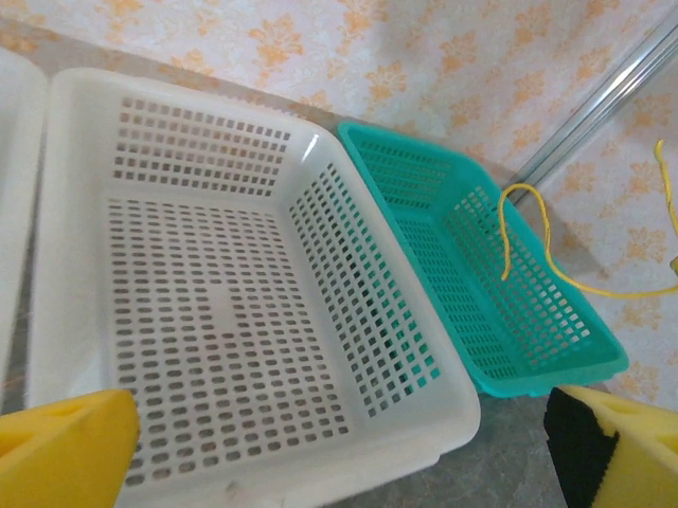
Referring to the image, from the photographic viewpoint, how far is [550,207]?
0.695 metres

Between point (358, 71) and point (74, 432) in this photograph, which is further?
point (358, 71)

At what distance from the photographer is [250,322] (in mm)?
369

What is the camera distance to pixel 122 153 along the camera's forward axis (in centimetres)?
38.4

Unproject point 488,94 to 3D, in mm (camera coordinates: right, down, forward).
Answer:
(210, -218, 562)

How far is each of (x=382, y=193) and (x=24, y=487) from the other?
21.68 inches

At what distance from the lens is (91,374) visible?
0.836 ft

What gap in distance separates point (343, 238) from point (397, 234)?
2.17 inches

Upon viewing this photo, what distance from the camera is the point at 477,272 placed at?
58.7 centimetres

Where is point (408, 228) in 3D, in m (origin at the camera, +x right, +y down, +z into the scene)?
(0.108, -0.039, 0.606)

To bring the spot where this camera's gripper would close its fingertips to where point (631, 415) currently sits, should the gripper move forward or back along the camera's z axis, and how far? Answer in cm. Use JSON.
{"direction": "back", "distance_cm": 1.9}

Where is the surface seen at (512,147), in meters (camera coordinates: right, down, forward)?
(0.285, -0.172, 0.663)

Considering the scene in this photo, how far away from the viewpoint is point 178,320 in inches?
13.31

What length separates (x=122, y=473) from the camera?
9.0cm

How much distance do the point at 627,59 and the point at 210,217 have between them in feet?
2.000

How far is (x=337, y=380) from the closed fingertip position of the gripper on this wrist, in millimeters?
288

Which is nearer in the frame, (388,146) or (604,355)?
(604,355)

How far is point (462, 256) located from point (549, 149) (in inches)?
9.77

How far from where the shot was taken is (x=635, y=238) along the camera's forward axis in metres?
0.589

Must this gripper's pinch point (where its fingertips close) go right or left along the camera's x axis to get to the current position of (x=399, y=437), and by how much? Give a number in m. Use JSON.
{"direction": "right", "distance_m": 0.039}

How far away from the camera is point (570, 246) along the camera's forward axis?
663mm

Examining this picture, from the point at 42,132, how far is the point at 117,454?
0.869 feet

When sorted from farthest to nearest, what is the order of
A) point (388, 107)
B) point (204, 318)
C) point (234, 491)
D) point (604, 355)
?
point (388, 107), point (604, 355), point (204, 318), point (234, 491)

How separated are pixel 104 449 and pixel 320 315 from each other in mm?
327

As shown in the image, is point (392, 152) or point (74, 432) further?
point (392, 152)

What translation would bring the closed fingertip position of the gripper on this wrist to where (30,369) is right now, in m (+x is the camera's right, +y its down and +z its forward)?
(-0.133, 0.015, 0.085)

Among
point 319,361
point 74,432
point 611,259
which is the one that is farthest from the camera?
point 611,259
